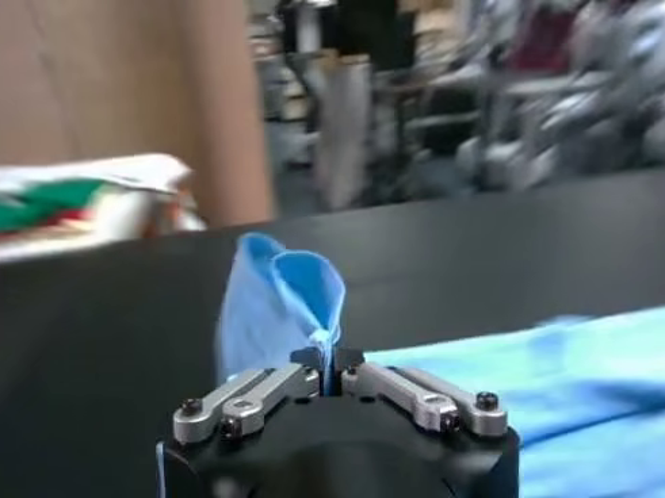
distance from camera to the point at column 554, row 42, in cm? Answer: ~170.0 centimetres
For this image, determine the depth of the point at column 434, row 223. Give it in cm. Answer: ~57.8 centimetres
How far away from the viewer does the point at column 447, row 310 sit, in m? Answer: ~0.410 metres
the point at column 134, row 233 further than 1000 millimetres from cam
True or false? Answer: False
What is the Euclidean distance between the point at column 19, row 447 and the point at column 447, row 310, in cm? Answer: ~35.0 centimetres
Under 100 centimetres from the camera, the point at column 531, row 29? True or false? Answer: False
